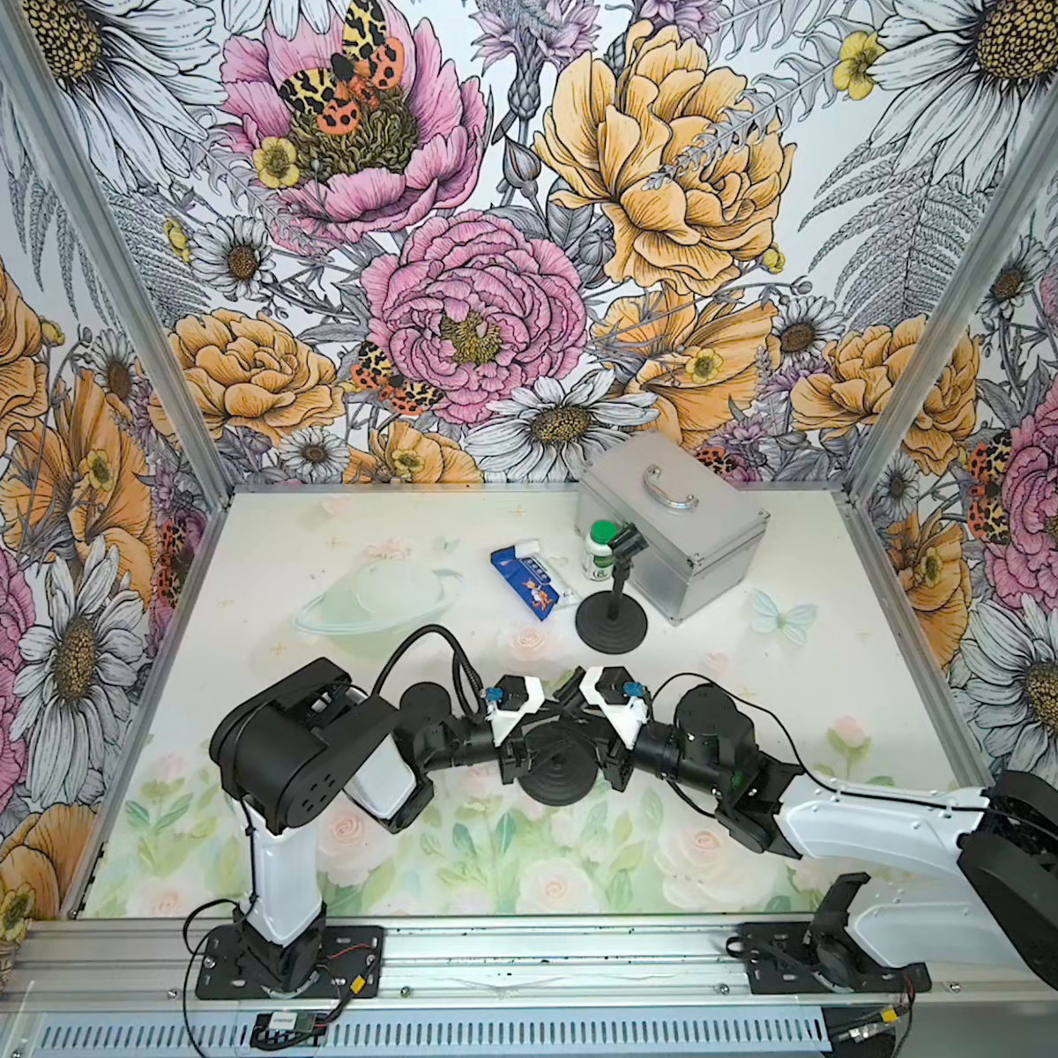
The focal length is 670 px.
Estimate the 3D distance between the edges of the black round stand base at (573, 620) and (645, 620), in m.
0.112
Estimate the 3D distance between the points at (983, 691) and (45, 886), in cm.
126.5
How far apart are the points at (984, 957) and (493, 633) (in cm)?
68.0
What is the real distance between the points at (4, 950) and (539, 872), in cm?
60.2
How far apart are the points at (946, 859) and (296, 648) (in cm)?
84.3
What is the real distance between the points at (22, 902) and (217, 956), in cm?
23.8
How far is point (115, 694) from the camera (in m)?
0.950
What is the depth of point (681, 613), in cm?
102.7
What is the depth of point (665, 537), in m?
0.959
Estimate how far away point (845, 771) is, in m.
0.898
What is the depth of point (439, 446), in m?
1.207
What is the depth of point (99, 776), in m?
0.916
